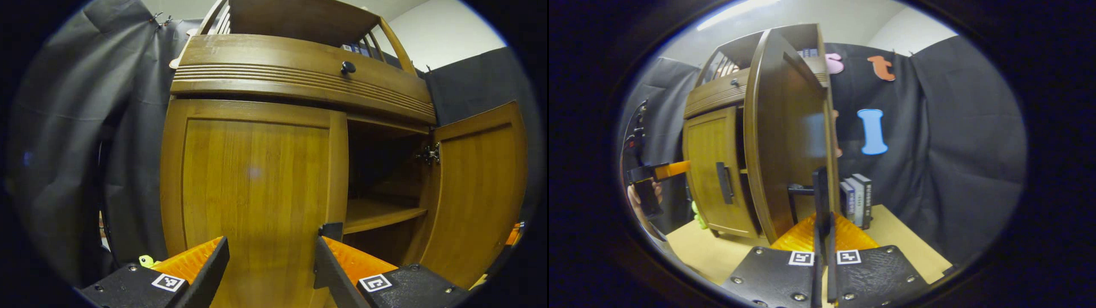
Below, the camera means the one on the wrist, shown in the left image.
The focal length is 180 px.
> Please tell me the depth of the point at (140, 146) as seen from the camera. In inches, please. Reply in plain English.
In camera coordinates, the point at (140, 146) has a depth of 20.0 in.
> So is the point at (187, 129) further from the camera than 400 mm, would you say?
No
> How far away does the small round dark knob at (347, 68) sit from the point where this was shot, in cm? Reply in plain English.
The small round dark knob at (347, 68) has a depth from the camera of 24.5 cm.
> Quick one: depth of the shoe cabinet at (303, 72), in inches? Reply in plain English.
The camera is separated from the shoe cabinet at (303, 72) by 9.8 in.
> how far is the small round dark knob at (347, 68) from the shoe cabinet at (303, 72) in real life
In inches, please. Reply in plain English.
Between the shoe cabinet at (303, 72) and the small round dark knob at (347, 68), the distance is 3.0 in.
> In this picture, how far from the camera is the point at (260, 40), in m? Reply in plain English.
From where the picture was taken, the point at (260, 40) is about 0.251 m away.
